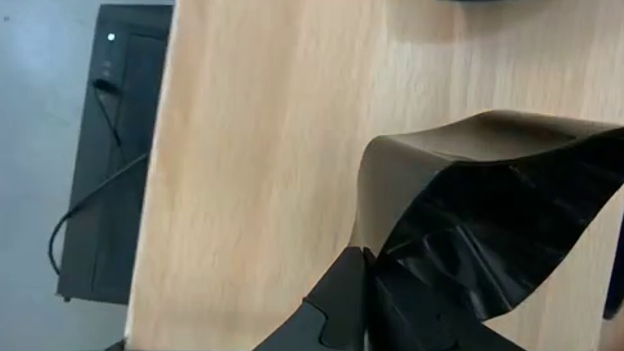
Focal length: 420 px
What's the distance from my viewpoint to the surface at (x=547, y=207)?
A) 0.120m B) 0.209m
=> A) 0.120m
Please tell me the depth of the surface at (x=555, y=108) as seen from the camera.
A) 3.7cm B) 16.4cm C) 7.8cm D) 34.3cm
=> B) 16.4cm
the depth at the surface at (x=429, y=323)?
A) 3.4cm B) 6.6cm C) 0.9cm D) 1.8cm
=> B) 6.6cm
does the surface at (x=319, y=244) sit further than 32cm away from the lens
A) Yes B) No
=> B) No
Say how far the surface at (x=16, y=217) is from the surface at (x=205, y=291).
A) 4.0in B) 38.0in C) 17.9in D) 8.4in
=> B) 38.0in
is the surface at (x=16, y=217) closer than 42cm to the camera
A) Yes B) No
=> B) No
